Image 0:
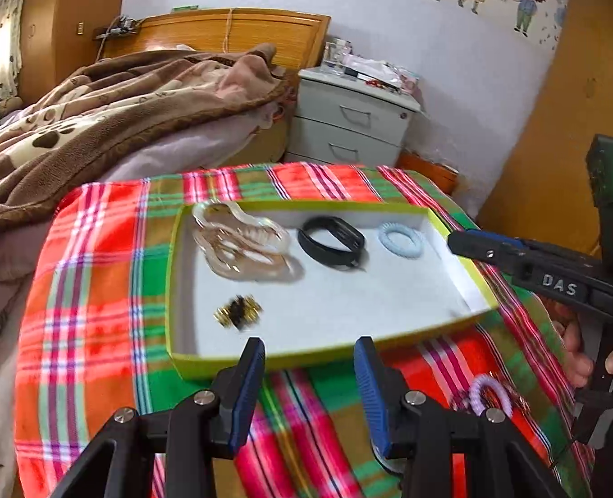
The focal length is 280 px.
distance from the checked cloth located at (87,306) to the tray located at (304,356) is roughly 18 centimeters
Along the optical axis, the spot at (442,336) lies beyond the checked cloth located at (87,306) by 5 centimeters.
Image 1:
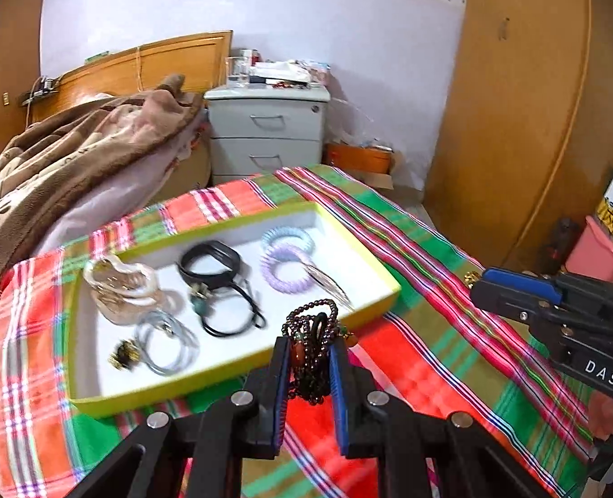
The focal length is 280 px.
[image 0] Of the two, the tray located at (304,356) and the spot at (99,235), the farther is the spot at (99,235).
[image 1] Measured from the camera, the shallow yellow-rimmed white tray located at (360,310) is 21 centimeters away.
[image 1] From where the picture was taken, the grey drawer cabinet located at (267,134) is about 86 centimeters away.
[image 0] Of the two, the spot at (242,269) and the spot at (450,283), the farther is the spot at (450,283).
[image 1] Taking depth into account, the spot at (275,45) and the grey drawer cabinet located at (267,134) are 61 centimeters apart.
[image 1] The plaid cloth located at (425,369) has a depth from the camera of 20 centimeters.
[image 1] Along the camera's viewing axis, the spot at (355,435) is 6 centimeters out.
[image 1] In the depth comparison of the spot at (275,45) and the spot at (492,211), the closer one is the spot at (492,211).
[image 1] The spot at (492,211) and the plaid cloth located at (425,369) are 85 centimeters apart.
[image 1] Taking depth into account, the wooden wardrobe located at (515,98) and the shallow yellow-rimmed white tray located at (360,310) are 94 centimeters apart.
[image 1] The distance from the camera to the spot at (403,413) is 7 centimeters.
